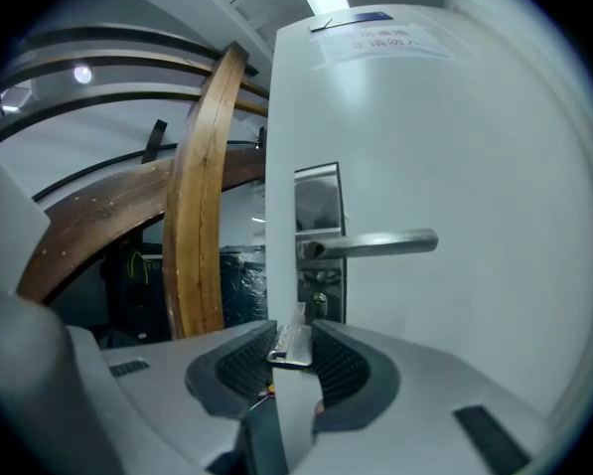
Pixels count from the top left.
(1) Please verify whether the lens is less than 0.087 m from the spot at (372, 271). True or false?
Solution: false
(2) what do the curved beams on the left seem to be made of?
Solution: wood
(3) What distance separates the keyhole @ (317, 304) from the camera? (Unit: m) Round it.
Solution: 0.19 m
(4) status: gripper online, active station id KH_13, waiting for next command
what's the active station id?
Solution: KH_13
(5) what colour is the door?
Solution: white
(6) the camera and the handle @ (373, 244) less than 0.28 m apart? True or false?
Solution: true
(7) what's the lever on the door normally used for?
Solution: opening the door
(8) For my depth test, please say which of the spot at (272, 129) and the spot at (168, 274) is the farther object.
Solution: the spot at (168, 274)
